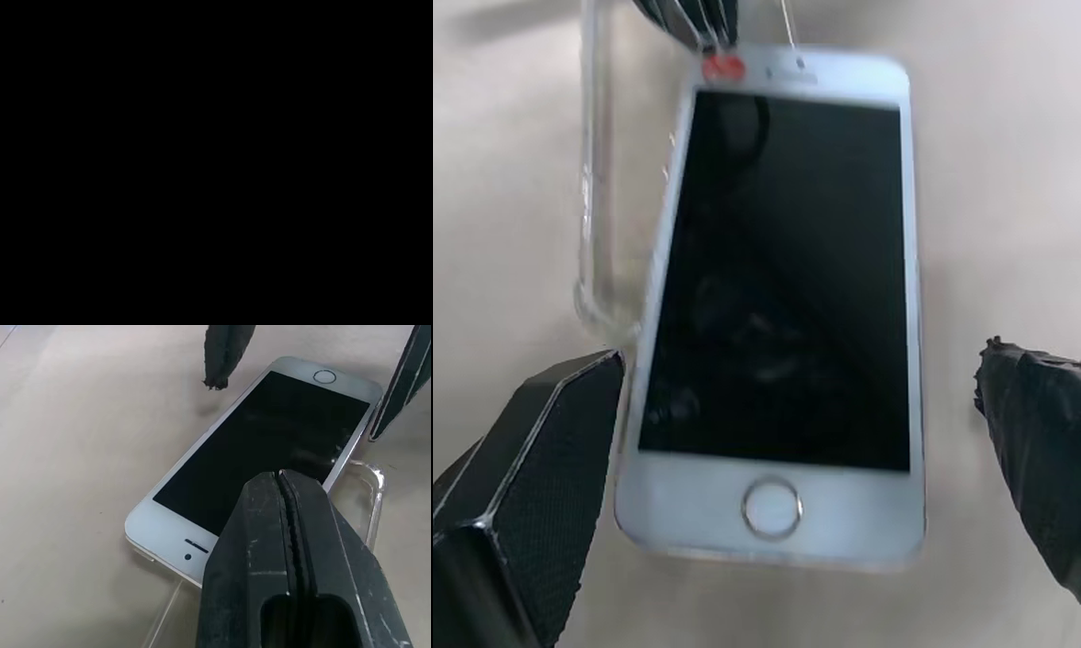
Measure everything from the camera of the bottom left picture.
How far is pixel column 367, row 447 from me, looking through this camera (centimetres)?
14.9 cm
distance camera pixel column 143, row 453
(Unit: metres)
0.160 m
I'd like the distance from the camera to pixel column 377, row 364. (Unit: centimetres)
18.4 cm
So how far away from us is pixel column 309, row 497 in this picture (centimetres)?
7.4 cm
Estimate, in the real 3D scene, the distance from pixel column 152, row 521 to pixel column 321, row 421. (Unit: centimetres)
7.9 cm
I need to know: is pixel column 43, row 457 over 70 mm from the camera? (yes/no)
yes
